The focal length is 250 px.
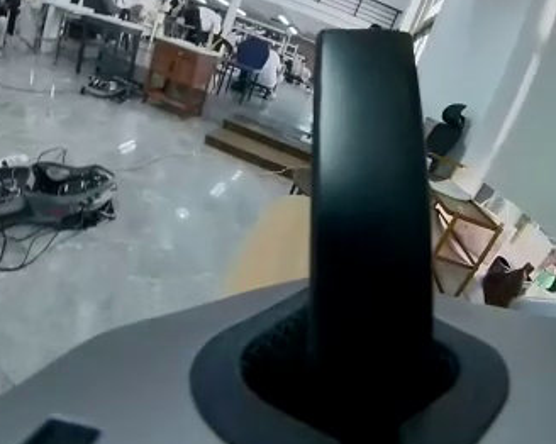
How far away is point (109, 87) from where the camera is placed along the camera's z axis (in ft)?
7.893

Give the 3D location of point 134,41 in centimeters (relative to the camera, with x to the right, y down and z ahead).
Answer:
(-188.6, -203.8, 258.0)

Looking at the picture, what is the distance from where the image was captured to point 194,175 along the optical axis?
1.908 metres

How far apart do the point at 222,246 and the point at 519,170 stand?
178.1 cm

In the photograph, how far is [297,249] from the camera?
0.839 m

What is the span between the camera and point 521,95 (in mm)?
1088

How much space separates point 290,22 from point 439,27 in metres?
2.988

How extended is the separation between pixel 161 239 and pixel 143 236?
9.3 centimetres

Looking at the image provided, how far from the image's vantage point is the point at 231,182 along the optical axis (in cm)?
199.9

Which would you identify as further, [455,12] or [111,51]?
[111,51]

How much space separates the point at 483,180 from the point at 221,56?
9.478ft

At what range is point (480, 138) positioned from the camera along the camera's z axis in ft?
4.346

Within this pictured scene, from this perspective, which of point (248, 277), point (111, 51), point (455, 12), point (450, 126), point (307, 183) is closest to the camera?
point (248, 277)

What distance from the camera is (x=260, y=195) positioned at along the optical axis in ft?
6.489

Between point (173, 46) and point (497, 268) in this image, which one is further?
point (173, 46)

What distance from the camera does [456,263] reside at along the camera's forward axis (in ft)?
3.418

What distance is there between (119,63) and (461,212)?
12.650 ft

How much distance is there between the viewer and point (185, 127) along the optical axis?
99.65 inches

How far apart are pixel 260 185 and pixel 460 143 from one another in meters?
1.576

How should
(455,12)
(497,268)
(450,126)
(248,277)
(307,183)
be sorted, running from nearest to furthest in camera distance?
(248,277)
(497,268)
(307,183)
(450,126)
(455,12)

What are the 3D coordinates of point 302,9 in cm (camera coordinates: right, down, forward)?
(27.7, -386.0, 371.7)

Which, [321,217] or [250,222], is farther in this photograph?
[250,222]

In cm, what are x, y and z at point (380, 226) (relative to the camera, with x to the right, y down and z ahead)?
(2.6, 0.2, 6.5)
